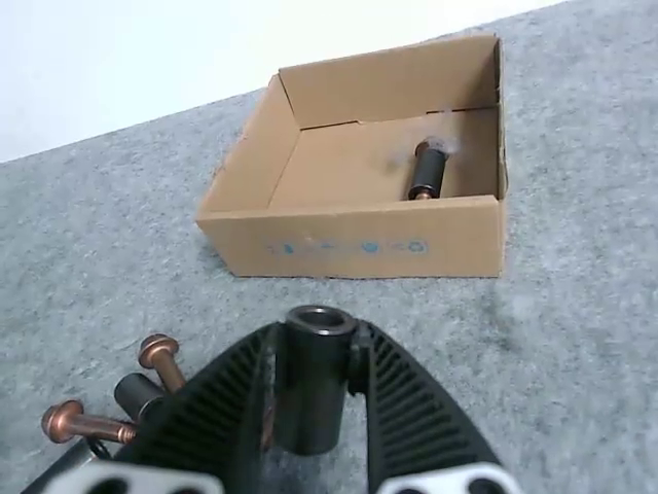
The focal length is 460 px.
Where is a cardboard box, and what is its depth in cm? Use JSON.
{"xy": [351, 115], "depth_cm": 35.0}
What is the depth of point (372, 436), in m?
0.088
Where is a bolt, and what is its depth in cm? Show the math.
Pixel: (65, 421)
Opposite edges: (42, 421), (120, 421)
Span in the image = 120 − 42 = 78 px
Actual span ≈ 4.0 cm
Distance = focal length × actual span / span in the image = 460 × 4.0 / 78 = 23.6 cm
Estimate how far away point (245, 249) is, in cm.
25.5
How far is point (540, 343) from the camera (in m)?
0.201
